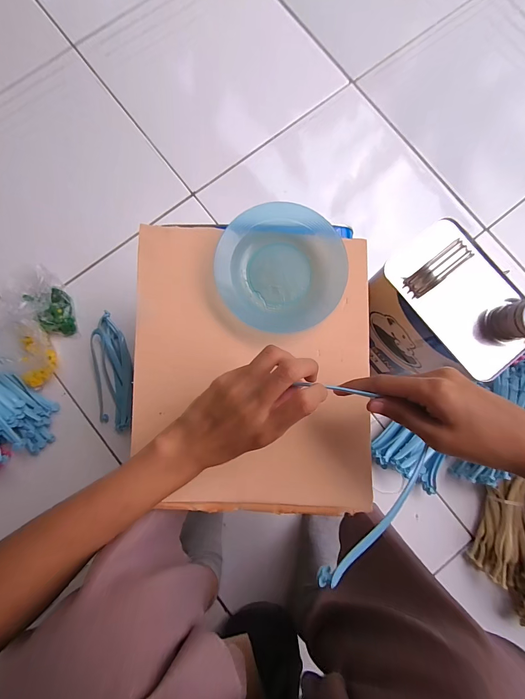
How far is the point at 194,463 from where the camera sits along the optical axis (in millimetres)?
251

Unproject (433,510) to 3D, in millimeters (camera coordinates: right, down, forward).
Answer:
(292, 276, 539)

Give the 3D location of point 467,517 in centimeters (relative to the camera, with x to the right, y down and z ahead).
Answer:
(35.1, 28.8, 53.9)

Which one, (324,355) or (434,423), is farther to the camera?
(324,355)

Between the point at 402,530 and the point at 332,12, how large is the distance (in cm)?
101.1

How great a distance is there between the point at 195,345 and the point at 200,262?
0.284 ft

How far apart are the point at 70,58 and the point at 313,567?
40.93 inches

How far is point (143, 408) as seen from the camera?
31.5 centimetres

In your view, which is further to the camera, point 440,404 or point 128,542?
point 128,542

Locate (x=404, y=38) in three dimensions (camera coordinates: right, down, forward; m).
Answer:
(0.297, -0.651, 0.658)

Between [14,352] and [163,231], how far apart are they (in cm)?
39.0

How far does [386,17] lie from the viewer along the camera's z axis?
0.664 metres

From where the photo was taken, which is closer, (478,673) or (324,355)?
(478,673)

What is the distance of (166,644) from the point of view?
20.9 cm

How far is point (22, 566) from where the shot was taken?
8.33 inches

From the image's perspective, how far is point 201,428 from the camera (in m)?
0.246

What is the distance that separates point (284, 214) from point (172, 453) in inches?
9.81

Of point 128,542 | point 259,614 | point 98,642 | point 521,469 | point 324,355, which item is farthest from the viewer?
point 259,614

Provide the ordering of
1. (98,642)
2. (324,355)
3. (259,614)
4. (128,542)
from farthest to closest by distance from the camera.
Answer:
(259,614), (324,355), (128,542), (98,642)

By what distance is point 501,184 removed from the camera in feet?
2.902

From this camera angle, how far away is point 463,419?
212 mm

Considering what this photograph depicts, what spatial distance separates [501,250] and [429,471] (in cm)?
42.8

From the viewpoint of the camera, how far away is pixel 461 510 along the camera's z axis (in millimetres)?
545
